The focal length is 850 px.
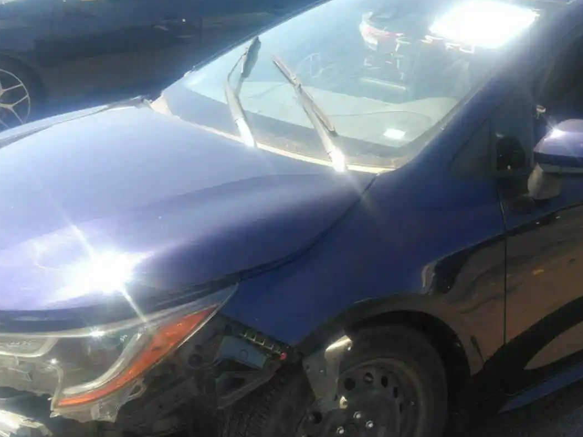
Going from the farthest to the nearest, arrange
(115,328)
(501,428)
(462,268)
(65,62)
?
(65,62), (501,428), (462,268), (115,328)

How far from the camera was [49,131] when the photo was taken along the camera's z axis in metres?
3.29

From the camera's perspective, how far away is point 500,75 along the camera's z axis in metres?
2.79

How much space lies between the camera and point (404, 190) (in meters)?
2.54

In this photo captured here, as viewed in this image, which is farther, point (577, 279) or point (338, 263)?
point (577, 279)

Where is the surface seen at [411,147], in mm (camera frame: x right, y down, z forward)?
(380, -223, 2669)

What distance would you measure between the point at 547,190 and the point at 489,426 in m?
1.06

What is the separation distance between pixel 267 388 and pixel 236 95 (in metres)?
1.33

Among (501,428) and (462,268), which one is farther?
(501,428)

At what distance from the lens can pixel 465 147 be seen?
2662 mm

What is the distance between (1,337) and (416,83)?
5.17 feet

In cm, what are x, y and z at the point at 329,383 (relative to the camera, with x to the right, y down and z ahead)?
(10, 45, 228)

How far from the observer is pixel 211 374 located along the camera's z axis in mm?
2202

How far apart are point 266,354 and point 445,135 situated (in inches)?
37.3

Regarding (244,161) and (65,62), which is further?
(65,62)

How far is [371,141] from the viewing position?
2751mm

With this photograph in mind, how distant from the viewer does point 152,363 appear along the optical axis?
84.1 inches

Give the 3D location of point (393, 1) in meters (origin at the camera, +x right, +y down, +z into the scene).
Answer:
(0.42, -0.88, 3.50)

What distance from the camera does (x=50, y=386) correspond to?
2222 mm

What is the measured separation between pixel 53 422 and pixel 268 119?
131 cm

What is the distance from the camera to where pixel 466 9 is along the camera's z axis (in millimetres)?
3201

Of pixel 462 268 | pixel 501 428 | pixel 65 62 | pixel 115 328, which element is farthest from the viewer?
pixel 65 62

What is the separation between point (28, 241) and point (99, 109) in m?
1.31
